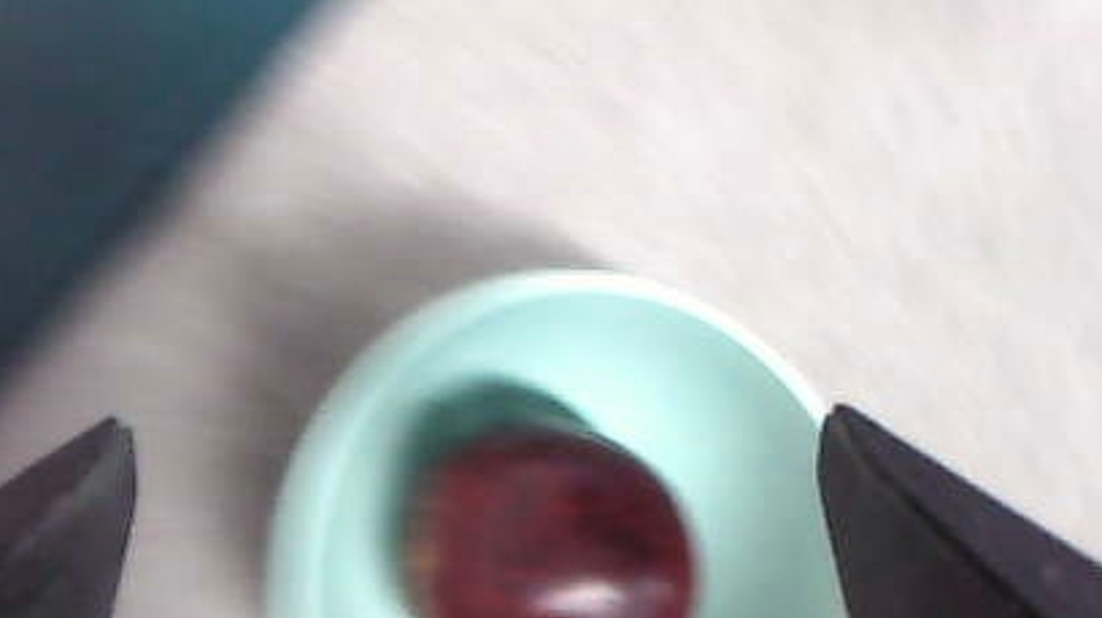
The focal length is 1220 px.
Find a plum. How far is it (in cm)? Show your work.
Position in the image: (549, 570)
Opposite edges: (420, 533), (693, 610)
Span in pixels = √((693 - 420)² + (610 - 533)²) = 284 px
Physical span ≈ 5.6 cm
Depth = focal length · physical span / span in pixels = 1220 · 5.6 / 284 = 24.1 cm
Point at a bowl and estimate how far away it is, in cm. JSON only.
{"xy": [746, 408], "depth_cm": 26.9}
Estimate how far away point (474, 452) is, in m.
0.26
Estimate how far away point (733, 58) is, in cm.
33.4
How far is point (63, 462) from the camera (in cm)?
11.0
